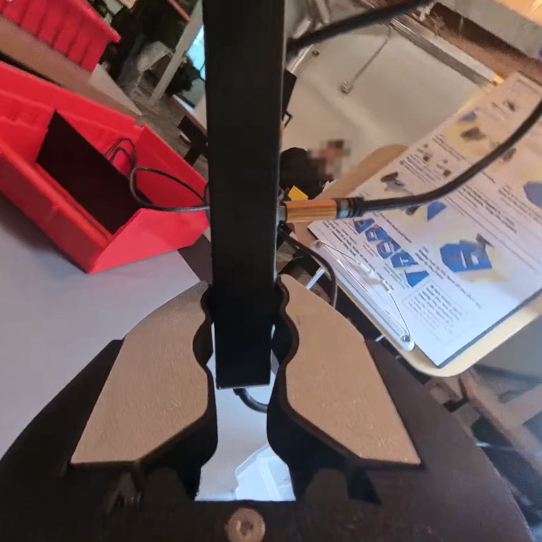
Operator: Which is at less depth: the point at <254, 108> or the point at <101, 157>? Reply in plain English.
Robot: The point at <254, 108> is in front.
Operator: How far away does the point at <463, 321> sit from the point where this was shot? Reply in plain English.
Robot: It's 0.46 meters away.
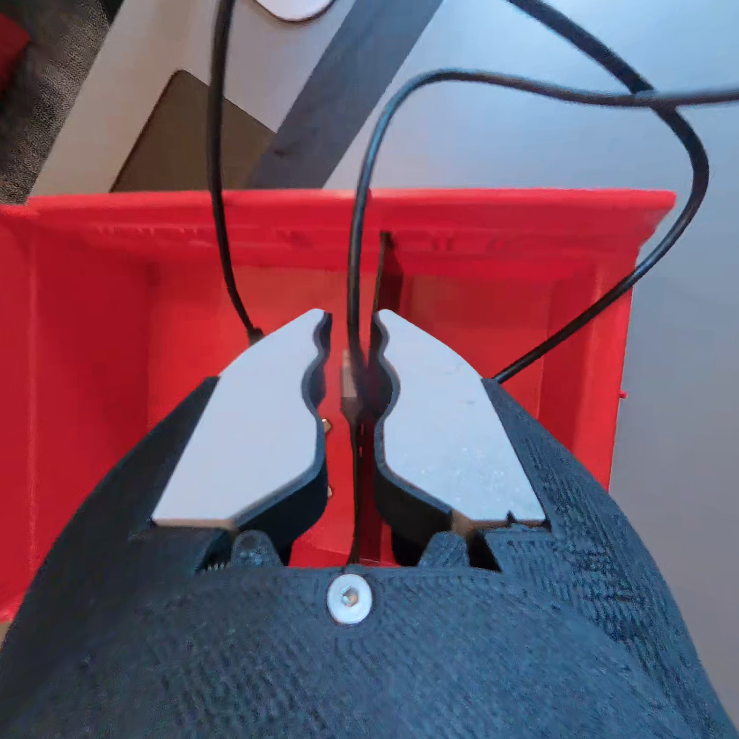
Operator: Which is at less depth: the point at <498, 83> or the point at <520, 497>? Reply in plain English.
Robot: The point at <520, 497> is in front.
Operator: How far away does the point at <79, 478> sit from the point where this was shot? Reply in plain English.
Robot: It's 0.23 meters away.
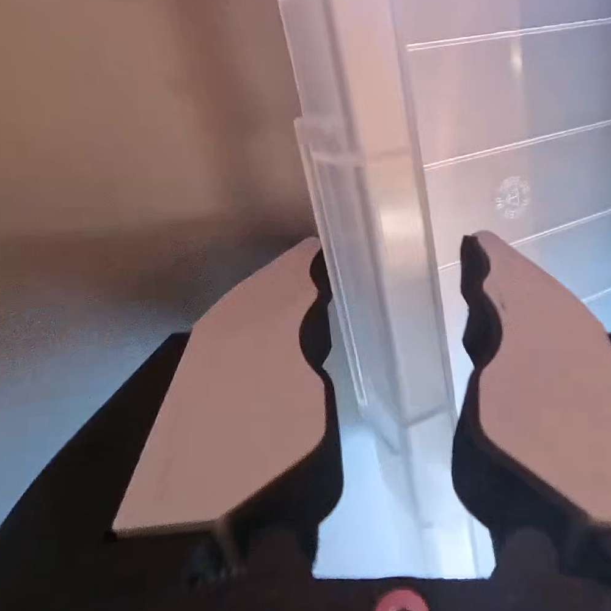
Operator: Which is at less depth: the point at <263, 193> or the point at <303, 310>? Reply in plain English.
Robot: The point at <303, 310> is in front.
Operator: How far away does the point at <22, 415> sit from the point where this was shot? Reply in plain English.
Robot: It's 0.14 meters away.
